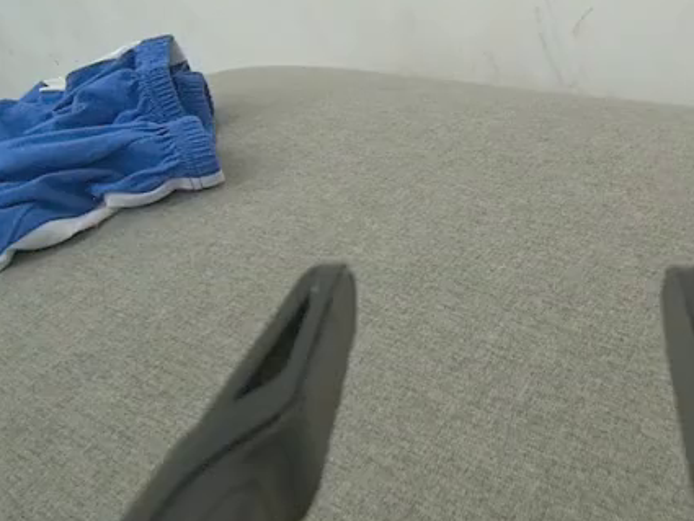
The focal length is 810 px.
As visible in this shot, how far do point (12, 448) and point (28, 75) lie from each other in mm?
1139

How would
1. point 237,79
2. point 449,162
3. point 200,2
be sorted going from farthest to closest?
point 200,2, point 237,79, point 449,162

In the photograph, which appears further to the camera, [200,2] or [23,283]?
[200,2]

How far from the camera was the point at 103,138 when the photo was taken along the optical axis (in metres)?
0.443

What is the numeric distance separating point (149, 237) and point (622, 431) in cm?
26.4

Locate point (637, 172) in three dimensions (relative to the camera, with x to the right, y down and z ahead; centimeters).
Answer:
(13.3, -4.0, 35.6)

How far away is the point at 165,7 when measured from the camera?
37.96 inches

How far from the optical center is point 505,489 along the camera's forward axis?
231mm

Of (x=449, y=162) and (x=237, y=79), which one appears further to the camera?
(x=237, y=79)

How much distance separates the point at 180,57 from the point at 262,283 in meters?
0.257

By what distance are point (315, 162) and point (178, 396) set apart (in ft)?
0.572

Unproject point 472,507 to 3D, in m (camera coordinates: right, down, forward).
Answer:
(0.035, 0.069, 0.230)

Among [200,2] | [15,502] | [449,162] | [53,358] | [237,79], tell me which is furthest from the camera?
[200,2]

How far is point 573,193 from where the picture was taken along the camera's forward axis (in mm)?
350

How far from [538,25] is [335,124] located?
22.3cm

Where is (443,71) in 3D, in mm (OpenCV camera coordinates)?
(85, -171, 718)

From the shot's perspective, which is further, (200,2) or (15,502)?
(200,2)

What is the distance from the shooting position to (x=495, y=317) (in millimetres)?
290

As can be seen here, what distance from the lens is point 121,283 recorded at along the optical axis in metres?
0.388

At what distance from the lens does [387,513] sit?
239 mm

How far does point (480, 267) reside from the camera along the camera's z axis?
1.039 ft

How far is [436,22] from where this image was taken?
0.691 metres
